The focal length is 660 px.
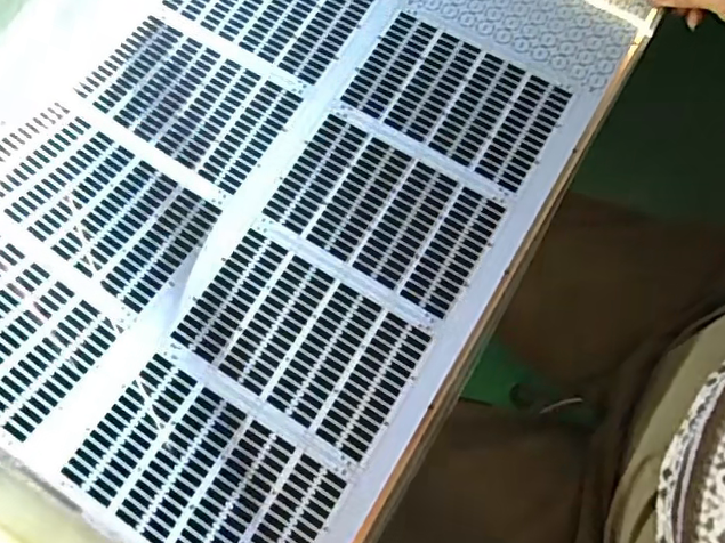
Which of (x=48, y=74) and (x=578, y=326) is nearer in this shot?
(x=48, y=74)

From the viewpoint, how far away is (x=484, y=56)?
47.7cm

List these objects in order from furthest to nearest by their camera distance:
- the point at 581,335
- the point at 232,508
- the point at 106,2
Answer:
the point at 581,335 → the point at 106,2 → the point at 232,508

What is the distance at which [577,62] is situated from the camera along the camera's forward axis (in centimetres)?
47.1

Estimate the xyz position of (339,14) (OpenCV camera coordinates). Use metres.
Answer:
(-0.018, -0.202, 0.497)

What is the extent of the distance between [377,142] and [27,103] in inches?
9.60

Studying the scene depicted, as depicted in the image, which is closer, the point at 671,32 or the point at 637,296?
the point at 671,32

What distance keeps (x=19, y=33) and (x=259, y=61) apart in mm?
190

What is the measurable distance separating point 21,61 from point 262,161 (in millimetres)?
199

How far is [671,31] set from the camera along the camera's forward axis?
0.494m

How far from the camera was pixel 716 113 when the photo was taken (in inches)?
19.07

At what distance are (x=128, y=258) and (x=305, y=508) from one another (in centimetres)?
19.4

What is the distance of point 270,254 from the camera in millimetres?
450

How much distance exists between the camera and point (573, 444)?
54.0 cm

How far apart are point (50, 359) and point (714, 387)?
0.412 meters

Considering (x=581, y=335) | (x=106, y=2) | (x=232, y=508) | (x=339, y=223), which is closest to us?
(x=232, y=508)

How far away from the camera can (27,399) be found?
37.2 cm

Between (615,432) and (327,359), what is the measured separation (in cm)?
25.4

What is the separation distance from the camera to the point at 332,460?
417 mm

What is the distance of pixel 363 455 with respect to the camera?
0.417 metres

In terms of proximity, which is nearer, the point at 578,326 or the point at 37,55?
the point at 37,55

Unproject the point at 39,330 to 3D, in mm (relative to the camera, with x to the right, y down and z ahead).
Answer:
(-189, 33, 395)

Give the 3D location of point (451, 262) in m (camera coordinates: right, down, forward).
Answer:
(0.060, -0.007, 0.442)
